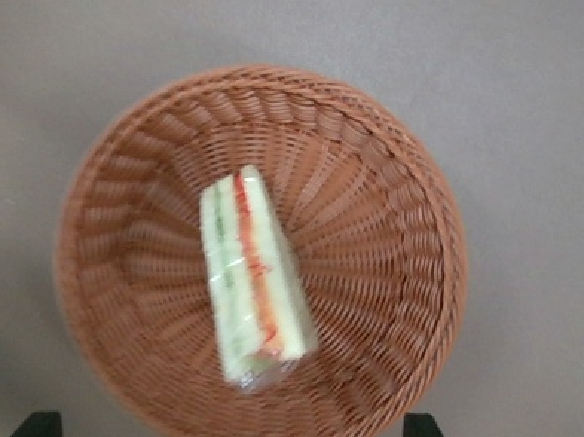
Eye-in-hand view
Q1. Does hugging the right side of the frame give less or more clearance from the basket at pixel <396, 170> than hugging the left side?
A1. less

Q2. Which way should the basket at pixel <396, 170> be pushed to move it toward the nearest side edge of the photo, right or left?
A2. right

